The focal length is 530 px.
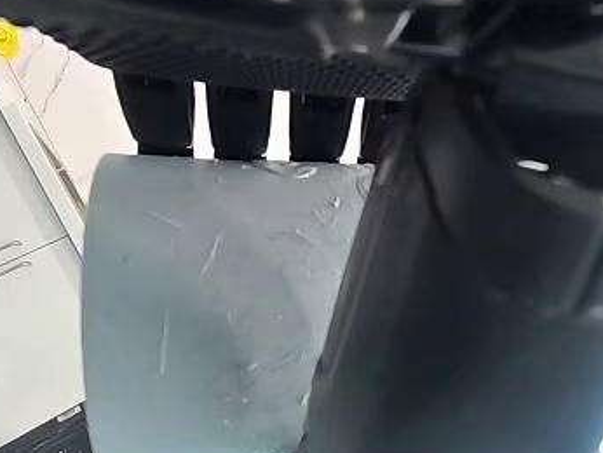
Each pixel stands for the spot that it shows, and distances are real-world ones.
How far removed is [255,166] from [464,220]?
66mm

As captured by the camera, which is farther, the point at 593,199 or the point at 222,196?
the point at 222,196

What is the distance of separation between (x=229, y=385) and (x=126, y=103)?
0.066m

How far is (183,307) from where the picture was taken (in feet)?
0.322

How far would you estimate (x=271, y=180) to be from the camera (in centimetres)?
10.8

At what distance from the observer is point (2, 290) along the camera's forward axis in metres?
1.439

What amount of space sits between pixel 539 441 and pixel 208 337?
2.27 inches

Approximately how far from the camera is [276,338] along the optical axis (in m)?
0.098

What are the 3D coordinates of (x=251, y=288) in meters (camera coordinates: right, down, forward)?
(-0.009, 0.012, 0.101)

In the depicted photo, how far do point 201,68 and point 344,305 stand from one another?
0.047m

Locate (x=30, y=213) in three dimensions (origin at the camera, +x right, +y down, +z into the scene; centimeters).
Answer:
(-72.4, -3.6, 146.7)

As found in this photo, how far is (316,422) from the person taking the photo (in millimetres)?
74

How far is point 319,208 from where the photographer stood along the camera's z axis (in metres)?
0.107

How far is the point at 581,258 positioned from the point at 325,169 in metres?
0.067

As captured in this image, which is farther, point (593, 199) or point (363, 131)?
point (363, 131)

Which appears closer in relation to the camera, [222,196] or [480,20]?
[480,20]

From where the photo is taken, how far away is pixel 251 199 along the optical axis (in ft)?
0.346

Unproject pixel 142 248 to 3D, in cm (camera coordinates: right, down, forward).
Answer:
(-3.0, 0.4, 10.1)

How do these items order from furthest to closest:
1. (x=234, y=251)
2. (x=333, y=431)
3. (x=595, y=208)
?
(x=234, y=251) → (x=333, y=431) → (x=595, y=208)

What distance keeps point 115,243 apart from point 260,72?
4.3 cm

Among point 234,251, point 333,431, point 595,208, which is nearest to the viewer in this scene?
point 595,208

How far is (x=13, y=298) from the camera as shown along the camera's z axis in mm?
1441

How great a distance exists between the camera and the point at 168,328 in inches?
3.80
